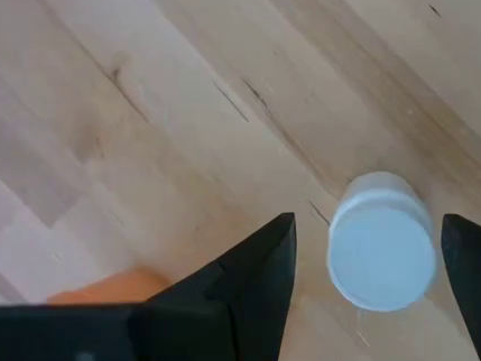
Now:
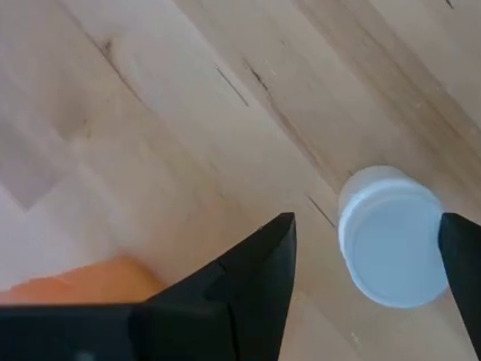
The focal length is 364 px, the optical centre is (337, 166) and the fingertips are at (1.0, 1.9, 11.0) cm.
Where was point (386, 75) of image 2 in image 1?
[379, 85]
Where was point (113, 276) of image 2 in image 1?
[131, 287]
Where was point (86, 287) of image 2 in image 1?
[103, 296]
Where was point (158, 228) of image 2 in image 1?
[171, 240]
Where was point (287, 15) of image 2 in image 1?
[282, 34]
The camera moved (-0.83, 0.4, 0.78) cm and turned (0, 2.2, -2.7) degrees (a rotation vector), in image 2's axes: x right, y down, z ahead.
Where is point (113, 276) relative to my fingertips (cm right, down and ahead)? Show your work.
Match in image 1: (131, 287)
Lens distortion: small
Corrected for the turn = (131, 287) rotated by (0, -2.2, 2.7) degrees = (106, 279)
Disparity in x = 106 - 113 = -7 px, too small to triangulate
Depth ~ 17.3 cm
Right of the camera ~ -10.8 cm
Down from the camera ~ 5.3 cm
Offset = (right, down, depth) - fingertips = (-10.8, 5.3, 17.3) - (1.0, 1.9, 11.0) = (-11.8, 3.4, 6.3) cm
If I closed now, would that point be between the fingertips? no
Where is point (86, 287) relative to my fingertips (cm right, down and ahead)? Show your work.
Match in image 1: (103, 296)
Lens distortion: small
Corrected for the turn = (103, 296) rotated by (0, -2.2, 2.7) degrees = (77, 288)
Disparity in x = 77 - 86 = -9 px, too small to triangulate
Depth ~ 15.5 cm
Right of the camera = (x - centre x) * depth / focal length = (86 - 337) * 15.5 / 364 = -10.7 cm
Down from the camera = (y - centre y) * depth / focal length = (287 - 166) * 15.5 / 364 = 5.2 cm
Offset = (right, down, depth) - fingertips = (-10.7, 5.2, 15.5) - (1.0, 1.9, 11.0) = (-11.7, 3.3, 4.5) cm
If I closed now, would that point be between the fingertips? no
